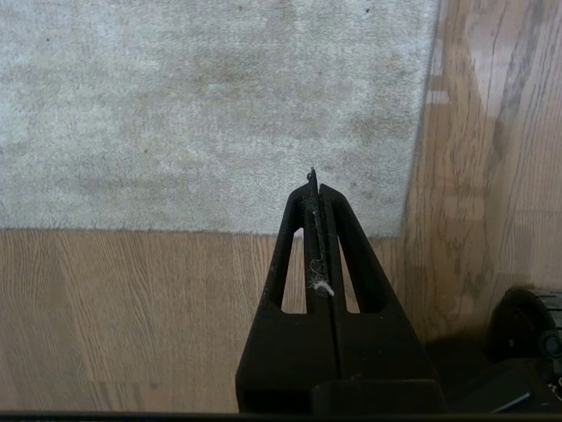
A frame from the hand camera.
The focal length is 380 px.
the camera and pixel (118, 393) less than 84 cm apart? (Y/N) Y
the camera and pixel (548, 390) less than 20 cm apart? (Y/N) N
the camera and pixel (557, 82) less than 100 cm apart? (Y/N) Y
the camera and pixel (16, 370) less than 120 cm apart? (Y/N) Y
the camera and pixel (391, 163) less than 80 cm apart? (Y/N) Y
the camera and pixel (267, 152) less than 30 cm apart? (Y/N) N
